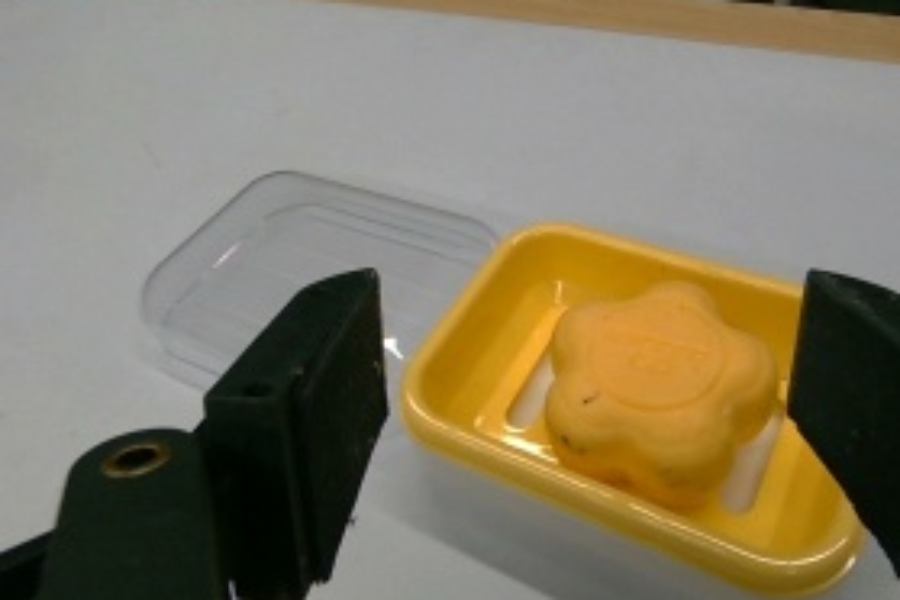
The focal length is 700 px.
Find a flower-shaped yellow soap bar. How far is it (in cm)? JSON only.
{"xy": [662, 385], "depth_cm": 18.2}
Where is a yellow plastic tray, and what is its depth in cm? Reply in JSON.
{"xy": [720, 540], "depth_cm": 16.3}
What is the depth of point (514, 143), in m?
0.34
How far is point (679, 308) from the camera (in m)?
0.20
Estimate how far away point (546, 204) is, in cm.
30.7
